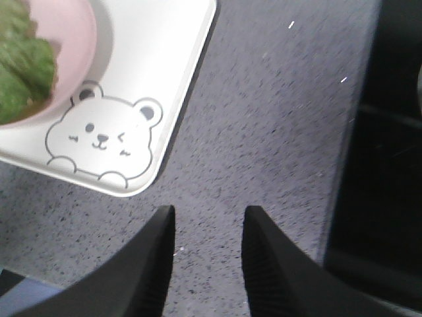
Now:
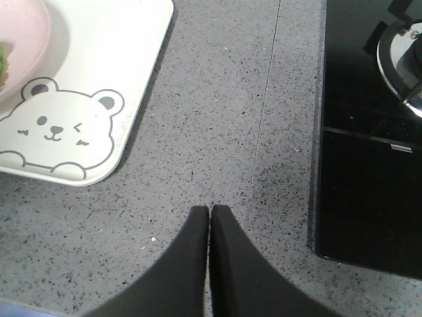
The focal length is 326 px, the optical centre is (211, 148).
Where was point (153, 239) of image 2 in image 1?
[182, 248]
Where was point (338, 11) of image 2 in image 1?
[390, 15]
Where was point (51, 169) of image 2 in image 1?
[98, 177]
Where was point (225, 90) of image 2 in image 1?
[258, 105]
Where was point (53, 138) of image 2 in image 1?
[99, 146]
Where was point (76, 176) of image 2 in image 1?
[119, 185]
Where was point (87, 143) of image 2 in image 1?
[129, 154]
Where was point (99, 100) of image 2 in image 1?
[140, 110]
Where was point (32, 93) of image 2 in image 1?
[80, 98]
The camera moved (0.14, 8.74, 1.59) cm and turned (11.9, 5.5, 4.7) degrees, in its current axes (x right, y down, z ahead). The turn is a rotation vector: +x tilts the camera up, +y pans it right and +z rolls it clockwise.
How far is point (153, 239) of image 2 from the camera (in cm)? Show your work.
Match in image 1: (182, 248)
Lens distortion: small
Corrected for the turn = (182, 248) rotated by (-11.9, -5.5, -4.7) degrees = (158, 334)
Parallax in y = 334 - 239 = 95 px
Pixels from centre = 334 - 148 = 186 px
Depth = (focal length * move down - pixels from centre * move ahead) / parallax = (326 * 8.74 - 186 * 1.59) / 95 = (2849.24 - 295.74) / 95 = 2553.5 / 95 = 26.9 cm
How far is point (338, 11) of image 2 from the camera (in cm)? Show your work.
Match in image 1: (390, 15)
Lens distortion: small
Corrected for the turn = (390, 15) rotated by (-11.9, -5.5, -4.7) degrees = (334, 81)
Parallax in y = 81 - 11 = 70 px
Pixels from centre = 81 - 148 = -67 px
Depth = (focal length * move down - pixels from centre * move ahead) / parallax = (326 * 8.74 - (-67) * 1.59) / 70 = (2849.24 - (-106.53)) / 70 = 2955.77 / 70 = 42.2 cm
